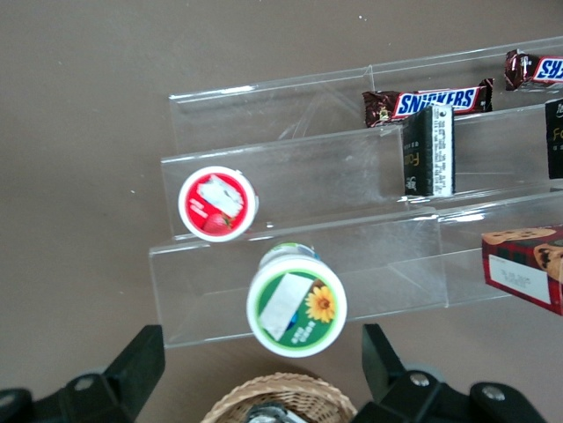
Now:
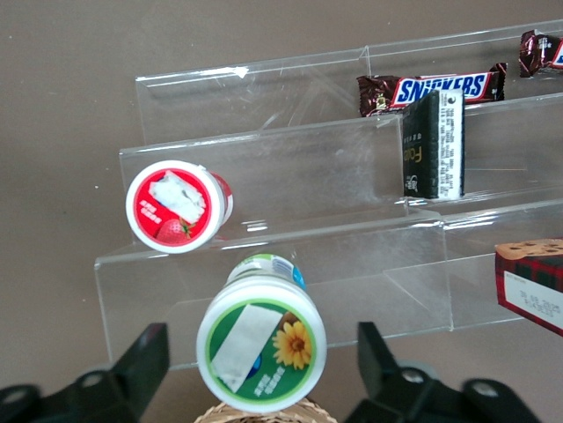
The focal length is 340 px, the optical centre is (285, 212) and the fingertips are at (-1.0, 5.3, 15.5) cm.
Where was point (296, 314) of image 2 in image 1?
[323, 280]
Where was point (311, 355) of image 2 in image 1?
[335, 312]
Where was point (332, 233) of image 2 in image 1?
[345, 226]
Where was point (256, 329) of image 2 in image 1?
[293, 292]
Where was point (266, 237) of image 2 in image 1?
[289, 229]
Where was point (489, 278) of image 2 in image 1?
[478, 262]
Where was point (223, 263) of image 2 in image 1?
[255, 251]
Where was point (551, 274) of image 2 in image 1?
[523, 253]
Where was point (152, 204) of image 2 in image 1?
[200, 202]
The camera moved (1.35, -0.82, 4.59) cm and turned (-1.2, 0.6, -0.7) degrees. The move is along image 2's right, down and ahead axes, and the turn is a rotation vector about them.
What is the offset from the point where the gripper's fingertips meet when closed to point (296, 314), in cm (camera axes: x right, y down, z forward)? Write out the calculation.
In image 1: (323, 280)
Lens distortion: small
With the camera's turn undone = (323, 280) rotated by (1.2, -0.6, 0.7) degrees = (318, 273)
Shift in y = 273 - 314 = -41 px
Pixels from centre = 273 - 212 = 61 px
Depth = (focal length * move down - pixels from centre * move ahead) / shift = (340 * (-0.82) - 61 * 4.59) / (-41) = (-278.8 - 279.99) / (-41) = -558.79 / (-41) = 13.6 cm
Right of the camera = (x - centre x) * depth / focal length = (296 - 285) * 13.6 / 340 = 0.4 cm
Down from the camera = (y - centre y) * depth / focal length = (314 - 212) * 13.6 / 340 = 4.1 cm
Offset = (right, down, depth) - fingertips = (0.4, 4.1, 13.6) - (-1.0, 5.3, 15.5) = (1.4, -1.2, -1.9) cm
Would closing now pinch that exact spot? maybe
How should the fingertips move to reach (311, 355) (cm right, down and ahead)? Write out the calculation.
In image 1: (335, 312)
Lens distortion: small
With the camera's turn undone = (335, 312) rotated by (1.2, -0.6, 0.7) degrees = (330, 305)
Shift in y = 305 - 355 = -50 px
Pixels from centre = 305 - 212 = 93 px
Depth = (focal length * move down - pixels from centre * move ahead) / shift = (340 * (-0.82) - 93 * 4.59) / (-50) = (-278.8 - 426.87) / (-50) = -705.67 / (-50) = 14.1 cm
Right of the camera = (x - centre x) * depth / focal length = (311 - 285) * 14.1 / 340 = 1.1 cm
Down from the camera = (y - centre y) * depth / focal length = (355 - 212) * 14.1 / 340 = 5.9 cm
Offset = (right, down, depth) - fingertips = (1.1, 5.9, 14.1) - (-1.0, 5.3, 15.5) = (2.1, 0.6, -1.4) cm
Would closing now pinch that exact spot? maybe
